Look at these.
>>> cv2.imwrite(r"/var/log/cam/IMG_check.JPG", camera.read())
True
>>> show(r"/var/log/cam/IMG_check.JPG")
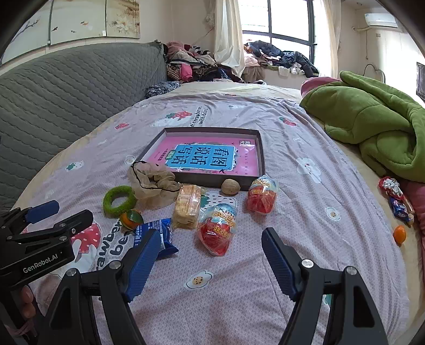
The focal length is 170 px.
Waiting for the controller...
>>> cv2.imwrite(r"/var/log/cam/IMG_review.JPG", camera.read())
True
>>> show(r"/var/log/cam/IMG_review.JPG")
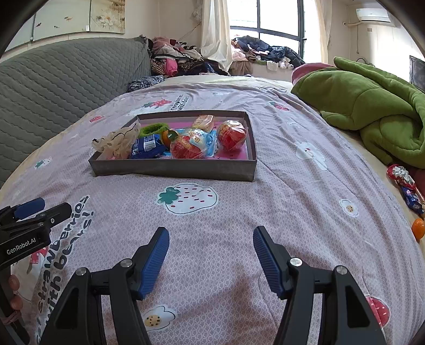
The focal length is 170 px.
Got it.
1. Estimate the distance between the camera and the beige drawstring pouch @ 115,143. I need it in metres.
0.259
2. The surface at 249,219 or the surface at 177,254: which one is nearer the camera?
surface at 177,254
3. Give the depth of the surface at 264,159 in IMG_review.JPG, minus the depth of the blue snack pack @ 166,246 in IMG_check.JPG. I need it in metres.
0.082
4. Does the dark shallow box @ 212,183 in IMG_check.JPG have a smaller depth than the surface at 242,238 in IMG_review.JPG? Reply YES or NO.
NO.
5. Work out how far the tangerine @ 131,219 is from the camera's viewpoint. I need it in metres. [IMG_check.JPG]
0.243
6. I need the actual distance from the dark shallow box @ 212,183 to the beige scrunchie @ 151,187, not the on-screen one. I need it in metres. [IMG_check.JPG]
0.118
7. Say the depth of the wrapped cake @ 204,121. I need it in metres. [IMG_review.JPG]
0.344
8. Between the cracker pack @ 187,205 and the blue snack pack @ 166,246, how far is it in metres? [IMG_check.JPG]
0.073
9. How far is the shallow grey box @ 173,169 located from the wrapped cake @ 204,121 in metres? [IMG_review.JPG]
0.153
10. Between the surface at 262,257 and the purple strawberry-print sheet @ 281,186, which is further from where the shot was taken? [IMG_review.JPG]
purple strawberry-print sheet @ 281,186
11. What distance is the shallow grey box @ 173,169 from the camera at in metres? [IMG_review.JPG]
0.240
